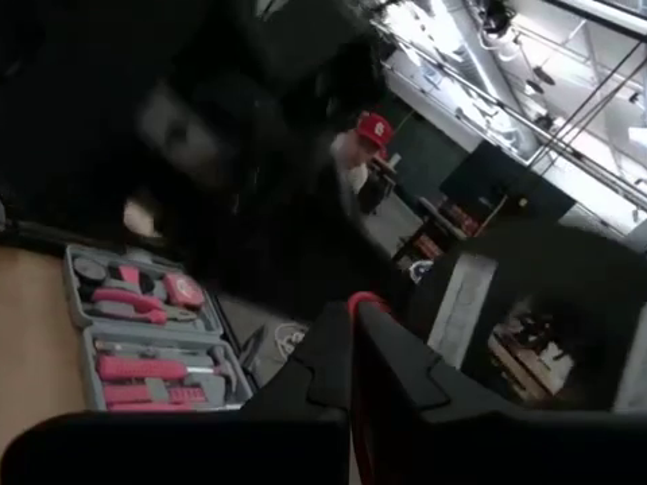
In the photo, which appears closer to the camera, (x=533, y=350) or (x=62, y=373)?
(x=62, y=373)

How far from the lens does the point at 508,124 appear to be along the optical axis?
4.916m

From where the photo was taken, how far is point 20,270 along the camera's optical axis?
0.471m

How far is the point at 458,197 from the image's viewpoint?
270.0 cm

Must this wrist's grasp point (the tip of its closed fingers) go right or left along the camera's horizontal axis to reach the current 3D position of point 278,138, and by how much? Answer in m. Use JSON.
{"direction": "left", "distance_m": 0.020}

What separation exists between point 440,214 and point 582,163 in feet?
9.073

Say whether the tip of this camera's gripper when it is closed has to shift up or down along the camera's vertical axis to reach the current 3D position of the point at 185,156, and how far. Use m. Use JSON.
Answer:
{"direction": "up", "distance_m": 0.040}

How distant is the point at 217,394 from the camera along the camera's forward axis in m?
0.516

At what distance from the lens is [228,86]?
113 millimetres

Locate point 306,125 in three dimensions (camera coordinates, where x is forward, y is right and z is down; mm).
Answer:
(185, -7, -49)

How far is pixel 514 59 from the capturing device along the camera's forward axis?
182.89 inches

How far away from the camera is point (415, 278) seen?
0.141 metres

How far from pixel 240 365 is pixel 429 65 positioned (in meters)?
5.468

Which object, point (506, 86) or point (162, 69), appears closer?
point (162, 69)

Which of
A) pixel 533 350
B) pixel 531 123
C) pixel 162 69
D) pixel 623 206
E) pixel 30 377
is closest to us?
pixel 162 69

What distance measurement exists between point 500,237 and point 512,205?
8.167ft

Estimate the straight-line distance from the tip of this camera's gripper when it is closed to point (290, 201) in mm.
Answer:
43

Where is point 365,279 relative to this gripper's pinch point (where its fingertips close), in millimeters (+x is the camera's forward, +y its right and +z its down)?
(29, 7, -7)

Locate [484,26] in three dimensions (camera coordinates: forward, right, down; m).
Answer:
(4.757, 1.731, -2.329)

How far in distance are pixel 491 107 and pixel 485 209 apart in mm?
2991

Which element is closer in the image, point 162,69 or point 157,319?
point 162,69

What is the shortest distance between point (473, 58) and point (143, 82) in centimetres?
558.0

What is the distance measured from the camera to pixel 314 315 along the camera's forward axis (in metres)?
0.138

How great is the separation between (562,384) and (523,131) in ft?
17.530

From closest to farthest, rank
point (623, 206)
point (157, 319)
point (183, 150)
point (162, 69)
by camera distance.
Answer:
point (162, 69) → point (183, 150) → point (157, 319) → point (623, 206)

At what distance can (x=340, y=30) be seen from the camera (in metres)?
0.164

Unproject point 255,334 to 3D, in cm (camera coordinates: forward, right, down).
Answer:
(65.0, -10.2, 13.8)
